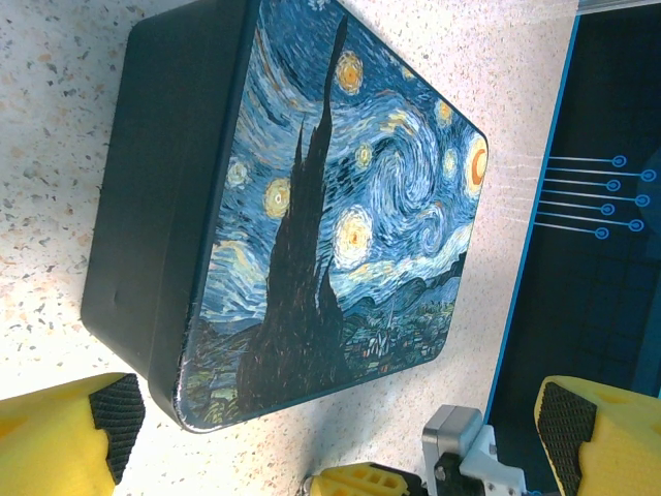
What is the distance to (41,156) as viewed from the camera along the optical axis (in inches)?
5.18

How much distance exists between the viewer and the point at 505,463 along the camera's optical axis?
668 millimetres

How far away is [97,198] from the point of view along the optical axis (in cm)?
14.7

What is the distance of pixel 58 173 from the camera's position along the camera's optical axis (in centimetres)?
13.6

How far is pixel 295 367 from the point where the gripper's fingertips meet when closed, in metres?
0.044

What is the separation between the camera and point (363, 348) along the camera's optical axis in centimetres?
16.5

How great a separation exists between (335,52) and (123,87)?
0.079 meters

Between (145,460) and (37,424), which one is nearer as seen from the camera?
(37,424)

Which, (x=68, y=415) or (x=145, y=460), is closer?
(x=68, y=415)

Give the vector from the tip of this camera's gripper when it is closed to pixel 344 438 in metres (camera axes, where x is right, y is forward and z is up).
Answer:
(0.010, 0.223, -0.116)

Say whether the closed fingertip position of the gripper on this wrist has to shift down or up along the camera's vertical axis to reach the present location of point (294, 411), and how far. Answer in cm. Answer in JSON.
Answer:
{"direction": "down", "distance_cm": 7.3}

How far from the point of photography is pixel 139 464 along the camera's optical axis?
0.595 feet

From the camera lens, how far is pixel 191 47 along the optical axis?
0.366ft

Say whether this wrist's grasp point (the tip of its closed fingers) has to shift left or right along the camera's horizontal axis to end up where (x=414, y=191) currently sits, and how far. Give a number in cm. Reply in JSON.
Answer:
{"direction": "right", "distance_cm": 3.5}

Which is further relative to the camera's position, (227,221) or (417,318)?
(417,318)

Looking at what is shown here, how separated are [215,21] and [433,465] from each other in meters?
0.226

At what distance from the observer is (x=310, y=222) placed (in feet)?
0.415

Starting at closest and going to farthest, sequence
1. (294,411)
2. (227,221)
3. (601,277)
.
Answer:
1. (227,221)
2. (294,411)
3. (601,277)

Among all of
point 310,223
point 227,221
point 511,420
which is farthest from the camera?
point 511,420

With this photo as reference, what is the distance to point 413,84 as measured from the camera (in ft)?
0.508

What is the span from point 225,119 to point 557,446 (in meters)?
0.106

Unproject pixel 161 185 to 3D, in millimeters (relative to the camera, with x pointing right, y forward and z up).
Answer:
(-49, 116, 18)

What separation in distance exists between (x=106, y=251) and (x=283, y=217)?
0.222 ft

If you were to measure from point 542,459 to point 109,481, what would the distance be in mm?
731

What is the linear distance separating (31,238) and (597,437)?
166mm

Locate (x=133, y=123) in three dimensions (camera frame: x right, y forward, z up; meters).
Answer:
(-0.066, 0.133, 0.041)

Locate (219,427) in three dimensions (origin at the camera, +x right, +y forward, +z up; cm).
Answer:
(-3.2, 11.4, -5.1)
